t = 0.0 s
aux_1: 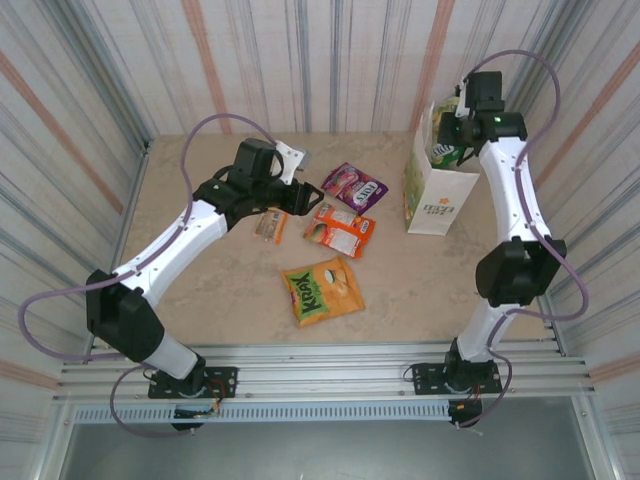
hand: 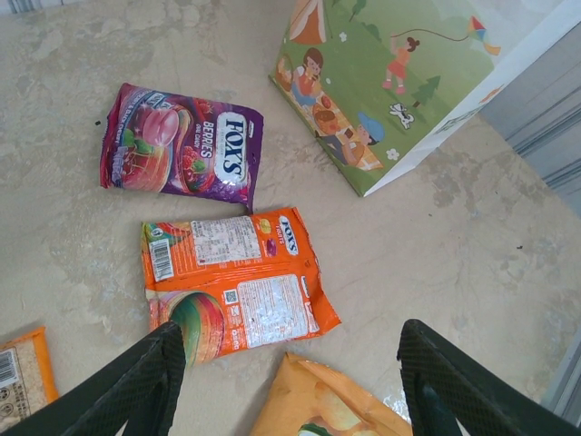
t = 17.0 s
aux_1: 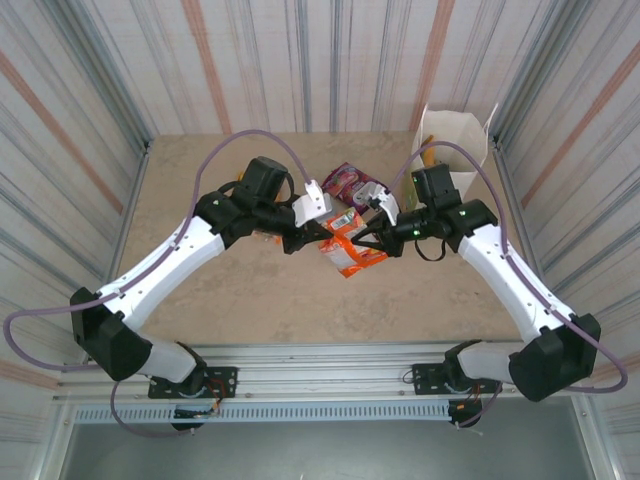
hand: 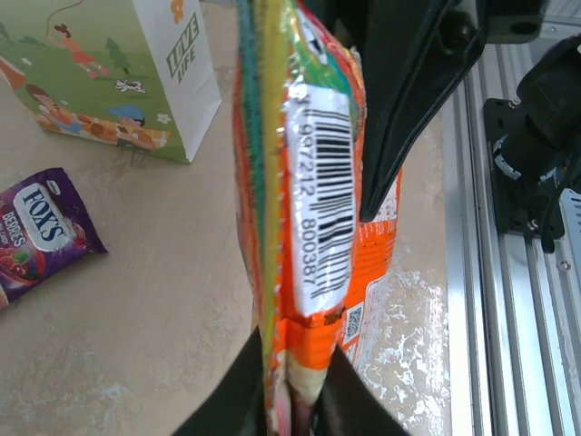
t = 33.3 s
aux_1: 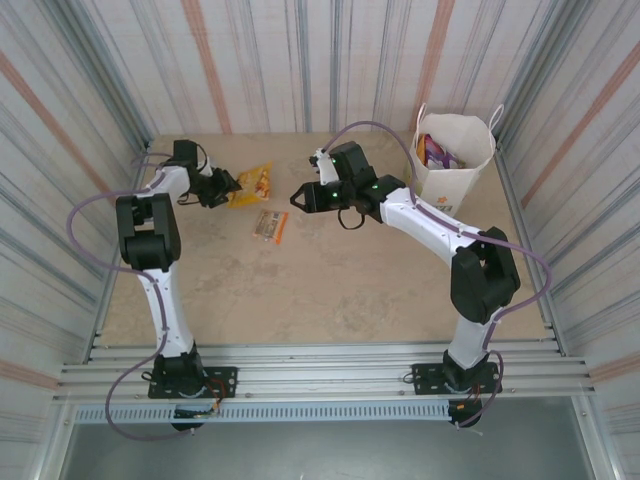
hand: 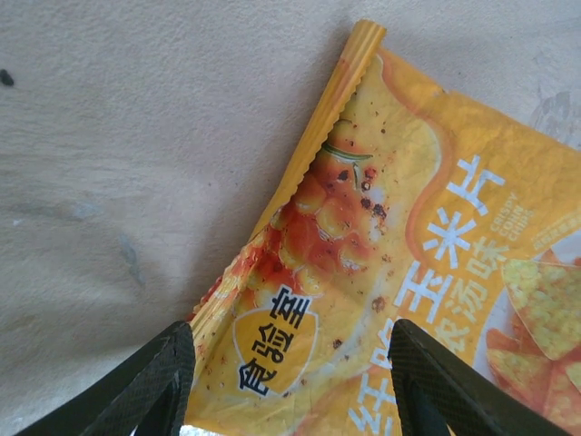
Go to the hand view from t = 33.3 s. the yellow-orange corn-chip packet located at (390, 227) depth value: 4 inches
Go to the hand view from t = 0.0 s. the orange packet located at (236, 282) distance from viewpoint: 12 inches
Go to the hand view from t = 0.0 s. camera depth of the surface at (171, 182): 13 inches
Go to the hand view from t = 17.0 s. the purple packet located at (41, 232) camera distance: 14 inches
